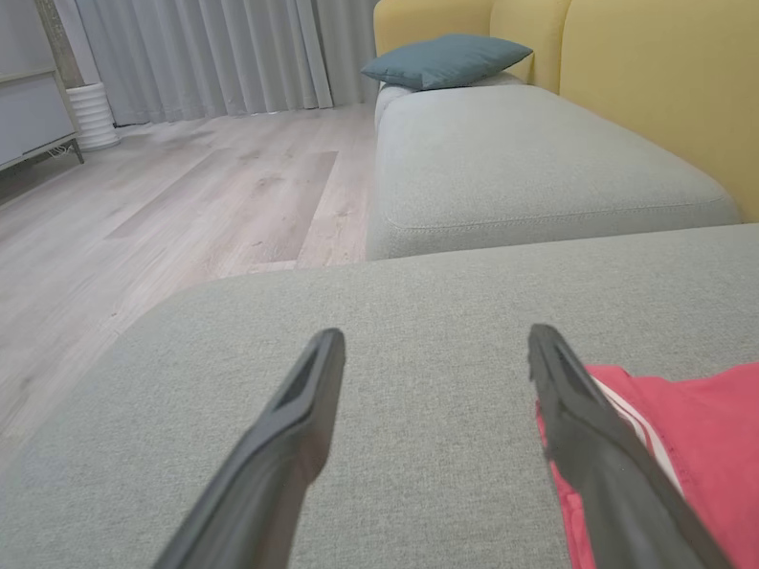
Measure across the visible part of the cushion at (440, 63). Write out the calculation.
Physical size ≈ 52.4 cm
Endpoints: (379, 80), (517, 44)
Apparent size = √((517 - 379)² + (80 - 44)²) = 143 px
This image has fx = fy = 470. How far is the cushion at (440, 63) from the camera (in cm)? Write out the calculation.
Distance = focal length · physical size / apparent size = 470 · 52.4 / 143 = 172.2 cm
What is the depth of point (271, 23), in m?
3.241
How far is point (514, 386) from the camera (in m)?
0.306
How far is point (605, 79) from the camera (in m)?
1.199
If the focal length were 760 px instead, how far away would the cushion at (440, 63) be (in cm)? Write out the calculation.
Distance = focal length · physical size / apparent size = 760 · 52.4 / 143 = 278.5 cm
